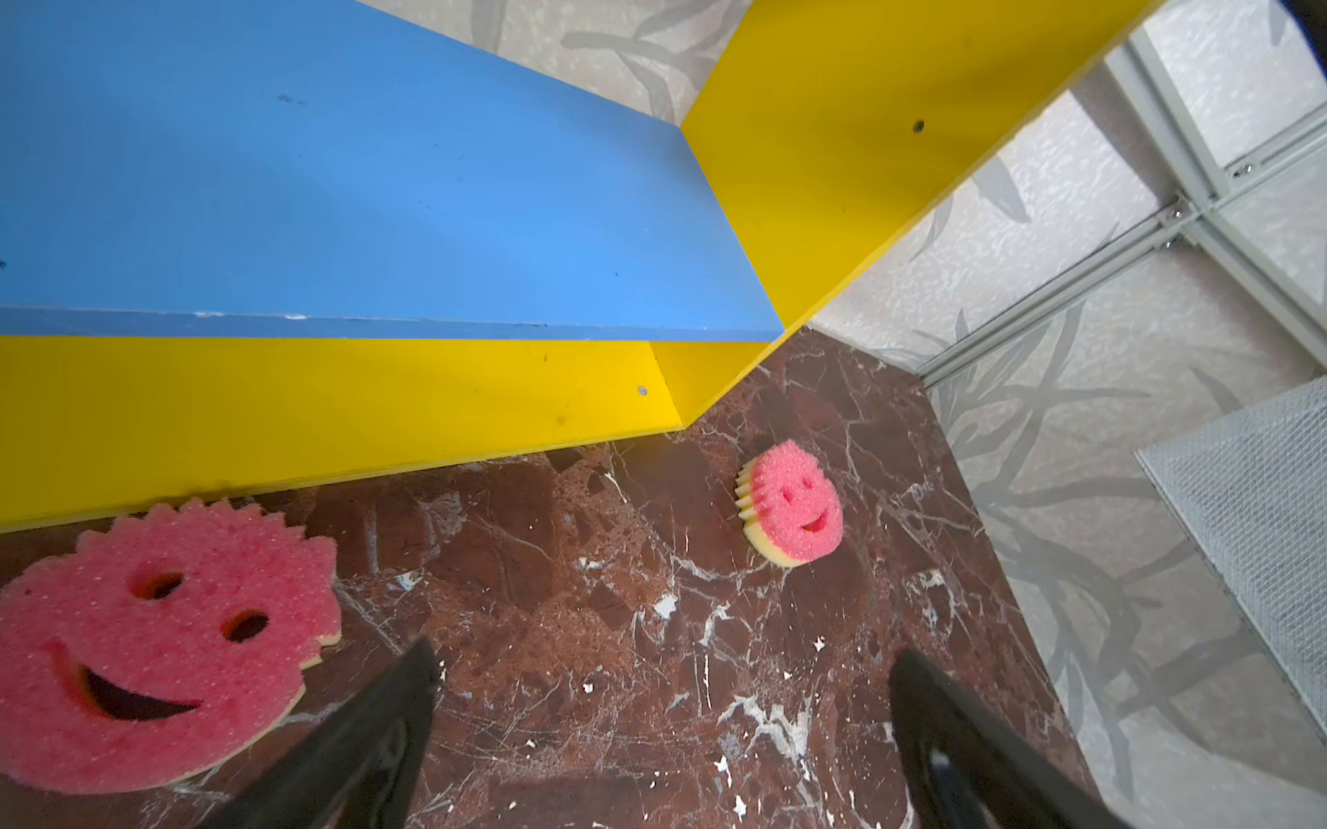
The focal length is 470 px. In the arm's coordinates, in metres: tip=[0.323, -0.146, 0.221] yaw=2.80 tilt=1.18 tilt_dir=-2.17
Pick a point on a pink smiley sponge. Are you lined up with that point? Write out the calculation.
Pink smiley sponge: at (158, 646)
Going straight down, the gripper lands at: (439, 748)
Offset right in the image ≈ -0.118 m
Offset up in the image ≈ 0.026 m
Image right, in the arm's axes = (cos(yaw), sin(yaw)) = (cos(2.80), sin(2.80)) = (-0.942, 0.335)
Image up, in the arm's axes = (-sin(yaw), cos(yaw)) = (-0.335, -0.942)
Move = offset right · image right + offset up · image up = -0.118 · (-0.942, 0.335) + 0.026 · (-0.335, -0.942) = (0.102, -0.064) m
Target = tip + move = (0.323, -0.146) + (0.102, -0.064) = (0.425, -0.210) m
Length of the move = √(0.102² + (-0.064)²) = 0.120 m
Lined up (within 0.02 m)? 0.120 ≥ 0.02, so no
